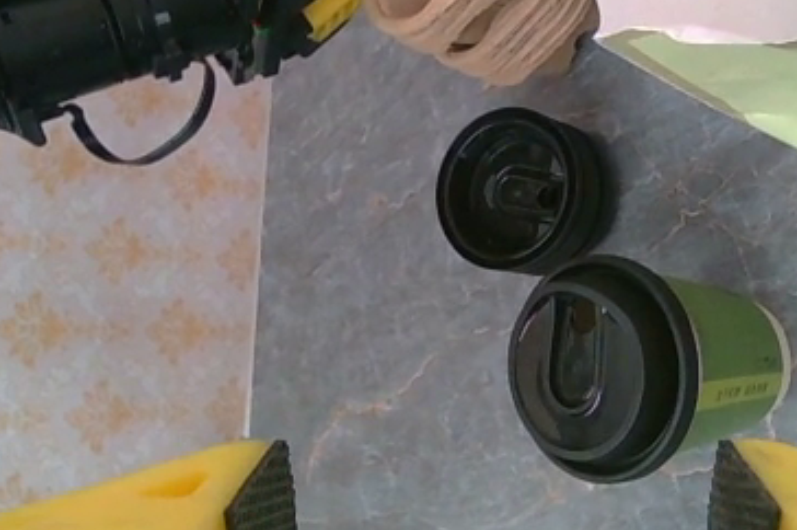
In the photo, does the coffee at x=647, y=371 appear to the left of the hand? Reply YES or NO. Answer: NO
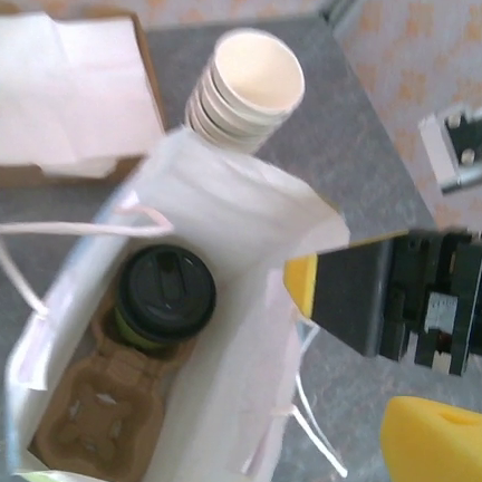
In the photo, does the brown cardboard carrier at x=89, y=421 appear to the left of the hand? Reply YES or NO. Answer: YES
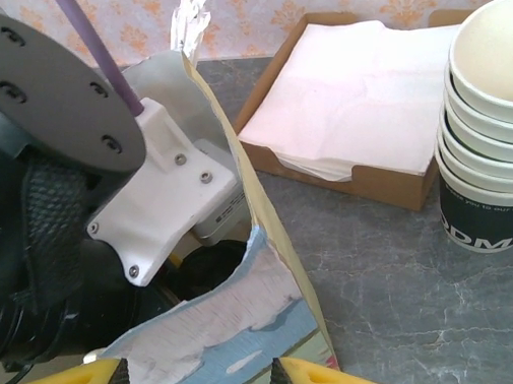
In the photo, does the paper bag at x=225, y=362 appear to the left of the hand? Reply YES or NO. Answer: NO
